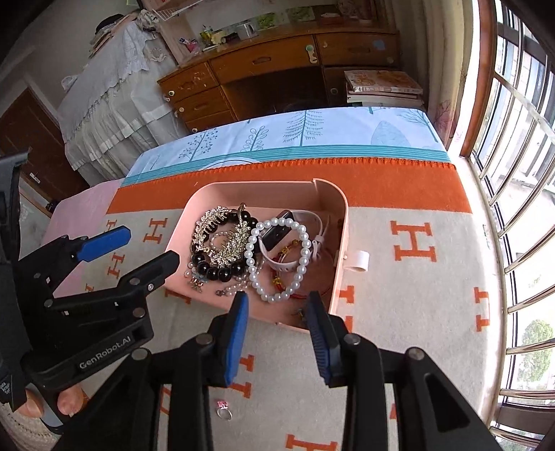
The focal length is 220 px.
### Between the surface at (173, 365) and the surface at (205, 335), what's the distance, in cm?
1.9 cm.

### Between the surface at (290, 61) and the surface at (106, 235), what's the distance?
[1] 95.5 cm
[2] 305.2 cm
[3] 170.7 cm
[1] 95.5 cm

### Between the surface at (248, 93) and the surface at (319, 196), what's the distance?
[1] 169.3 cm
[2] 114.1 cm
[2] 114.1 cm

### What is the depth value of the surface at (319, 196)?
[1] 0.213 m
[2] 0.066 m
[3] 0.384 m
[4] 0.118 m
[1] 0.213 m

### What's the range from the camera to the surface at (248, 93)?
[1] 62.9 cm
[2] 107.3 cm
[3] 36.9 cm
[2] 107.3 cm

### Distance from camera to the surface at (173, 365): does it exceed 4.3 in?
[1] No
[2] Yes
[1] No

